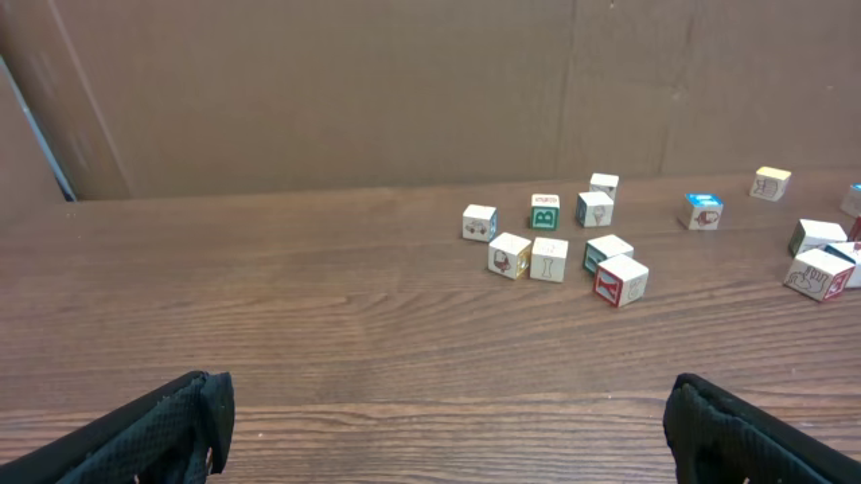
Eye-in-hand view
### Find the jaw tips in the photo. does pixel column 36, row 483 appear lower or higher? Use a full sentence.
Pixel column 36, row 483 is lower in the photo.

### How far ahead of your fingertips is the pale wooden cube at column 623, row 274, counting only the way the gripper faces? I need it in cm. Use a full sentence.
The gripper's remaining advance to be level with the pale wooden cube at column 623, row 274 is 24.1 centimeters.

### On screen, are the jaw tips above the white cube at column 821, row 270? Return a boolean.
False.

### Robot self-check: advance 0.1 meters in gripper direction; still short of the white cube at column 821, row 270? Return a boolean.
True

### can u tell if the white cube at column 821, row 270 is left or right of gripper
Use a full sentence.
To bring the tool in line with the white cube at column 821, row 270, nudge it right.

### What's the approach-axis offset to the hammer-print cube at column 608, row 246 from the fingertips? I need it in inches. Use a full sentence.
In the pointing direction, the distance still to close between the jaws and the hammer-print cube at column 608, row 246 is 11.2 inches.

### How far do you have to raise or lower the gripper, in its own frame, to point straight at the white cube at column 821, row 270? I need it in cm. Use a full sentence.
The TCP, moving up or down in the gripper's frame to center on the white cube at column 821, row 270, needs to go 10.4 centimeters down.

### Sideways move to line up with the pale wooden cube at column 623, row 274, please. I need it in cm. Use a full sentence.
The lateral move that lines the hand up with the pale wooden cube at column 623, row 274 is 15.9 centimeters right.

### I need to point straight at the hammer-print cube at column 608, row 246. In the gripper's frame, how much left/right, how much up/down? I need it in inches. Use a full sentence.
Aligning the claw with the hammer-print cube at column 608, row 246 in the end effector's frame takes 6.3 inches right and 4.1 inches down.

